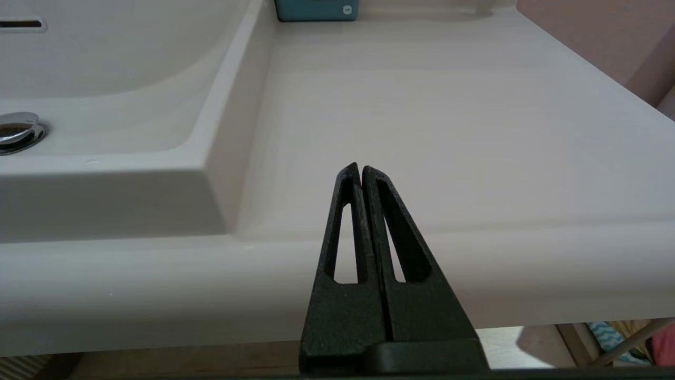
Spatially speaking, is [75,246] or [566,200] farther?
[566,200]

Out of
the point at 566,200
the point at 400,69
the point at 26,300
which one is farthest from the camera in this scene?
the point at 400,69

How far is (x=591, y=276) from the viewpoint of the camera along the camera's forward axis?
199 millimetres

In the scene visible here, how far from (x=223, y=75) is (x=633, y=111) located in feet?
1.201

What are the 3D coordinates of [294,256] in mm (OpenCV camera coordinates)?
(-25, 37, 194)

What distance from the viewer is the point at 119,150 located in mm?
356

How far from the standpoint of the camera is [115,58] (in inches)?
16.73

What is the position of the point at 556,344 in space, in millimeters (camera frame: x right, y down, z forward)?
(579, 410, 896)

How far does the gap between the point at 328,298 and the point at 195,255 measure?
14.3 centimetres

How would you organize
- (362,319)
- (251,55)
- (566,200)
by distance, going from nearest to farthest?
(362,319), (566,200), (251,55)

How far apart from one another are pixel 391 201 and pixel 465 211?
5.32 inches

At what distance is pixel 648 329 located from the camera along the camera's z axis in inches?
30.86

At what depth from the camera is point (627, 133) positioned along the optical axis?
11.42 inches

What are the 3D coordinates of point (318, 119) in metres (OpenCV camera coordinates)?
(-0.018, -0.065, 0.308)

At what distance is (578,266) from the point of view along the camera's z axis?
0.651ft

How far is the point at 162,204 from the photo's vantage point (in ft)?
0.625

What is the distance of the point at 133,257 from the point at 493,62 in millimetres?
398

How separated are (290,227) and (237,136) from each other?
0.266 feet

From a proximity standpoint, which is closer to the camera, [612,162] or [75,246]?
[75,246]

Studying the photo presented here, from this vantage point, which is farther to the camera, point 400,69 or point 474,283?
point 400,69

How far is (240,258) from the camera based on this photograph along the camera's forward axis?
7.62 inches

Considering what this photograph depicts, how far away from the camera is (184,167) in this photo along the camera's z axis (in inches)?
7.01
